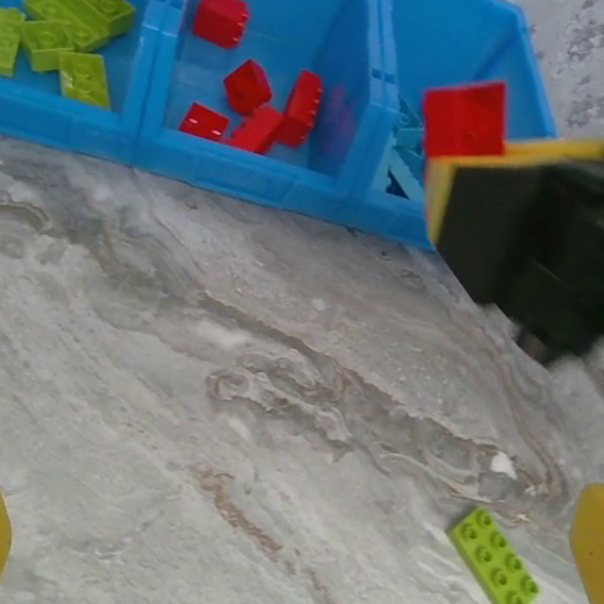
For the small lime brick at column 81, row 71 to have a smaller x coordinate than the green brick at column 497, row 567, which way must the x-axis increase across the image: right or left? right
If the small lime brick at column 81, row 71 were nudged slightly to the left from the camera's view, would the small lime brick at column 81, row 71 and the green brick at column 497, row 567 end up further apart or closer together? further apart
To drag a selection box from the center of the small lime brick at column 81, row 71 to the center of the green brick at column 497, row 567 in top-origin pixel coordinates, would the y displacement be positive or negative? positive
